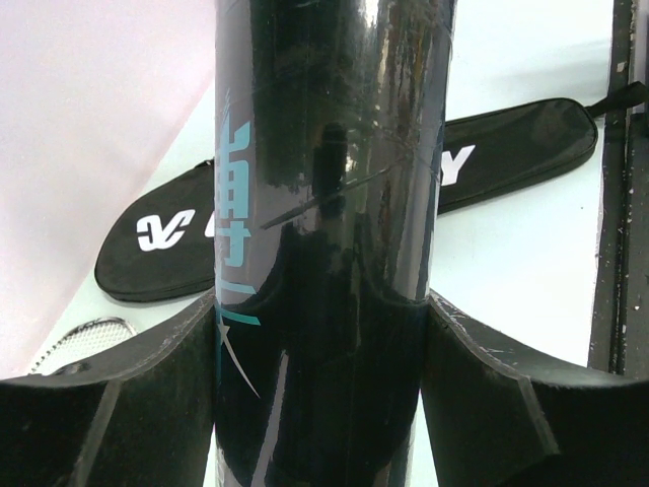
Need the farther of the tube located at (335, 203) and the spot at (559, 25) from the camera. the spot at (559, 25)
